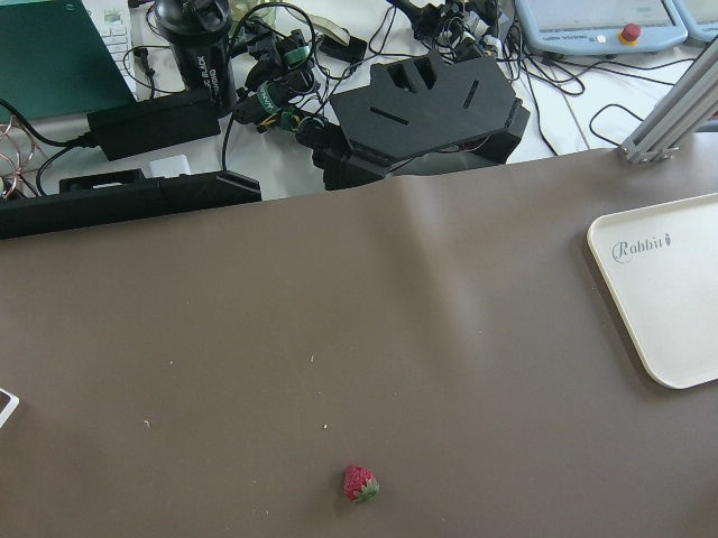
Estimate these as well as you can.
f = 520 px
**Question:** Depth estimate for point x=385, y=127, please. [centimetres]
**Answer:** 66.5 centimetres from the camera.

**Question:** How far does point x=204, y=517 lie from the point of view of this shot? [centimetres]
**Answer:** I'd say 49.3 centimetres.

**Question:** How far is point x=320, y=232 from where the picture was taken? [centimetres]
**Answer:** Maybe 62.2 centimetres.

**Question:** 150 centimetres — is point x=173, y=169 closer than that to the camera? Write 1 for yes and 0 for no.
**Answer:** 1

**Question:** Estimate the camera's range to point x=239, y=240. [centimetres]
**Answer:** That's 60.8 centimetres.

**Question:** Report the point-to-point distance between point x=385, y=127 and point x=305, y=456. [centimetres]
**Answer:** Around 40.6 centimetres.

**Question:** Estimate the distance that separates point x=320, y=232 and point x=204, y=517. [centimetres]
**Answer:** Best guess: 32.3 centimetres.

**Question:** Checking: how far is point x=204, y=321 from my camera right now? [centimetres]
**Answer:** Maybe 56.7 centimetres.

